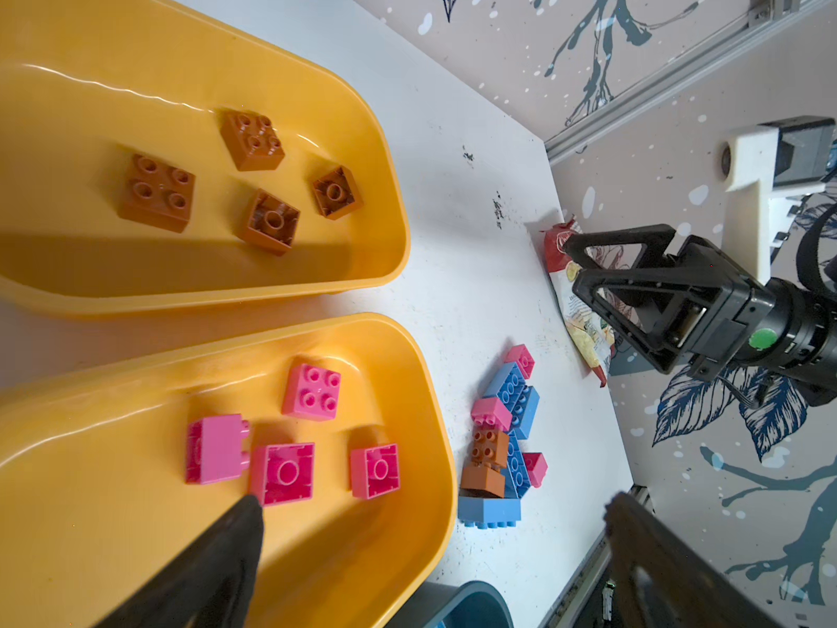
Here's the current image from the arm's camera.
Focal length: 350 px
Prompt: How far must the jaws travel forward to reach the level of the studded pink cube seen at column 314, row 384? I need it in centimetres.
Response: Approx. 13.7cm.

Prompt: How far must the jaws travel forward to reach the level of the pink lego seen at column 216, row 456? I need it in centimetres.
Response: Approx. 7.1cm.

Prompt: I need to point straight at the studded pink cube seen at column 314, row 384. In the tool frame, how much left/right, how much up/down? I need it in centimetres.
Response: 8.3cm left, then 6.9cm down.

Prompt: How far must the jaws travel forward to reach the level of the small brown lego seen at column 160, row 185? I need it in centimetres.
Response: Approx. 15.6cm.

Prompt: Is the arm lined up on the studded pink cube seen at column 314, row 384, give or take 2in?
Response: Nope.

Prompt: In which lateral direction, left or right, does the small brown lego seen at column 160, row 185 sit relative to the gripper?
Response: Left.

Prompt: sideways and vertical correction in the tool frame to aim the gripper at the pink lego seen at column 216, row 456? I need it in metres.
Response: 0.114m left, then 0.061m down.

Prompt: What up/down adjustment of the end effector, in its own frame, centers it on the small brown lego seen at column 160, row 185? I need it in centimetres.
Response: 5.4cm up.

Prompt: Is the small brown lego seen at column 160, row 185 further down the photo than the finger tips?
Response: Nope.

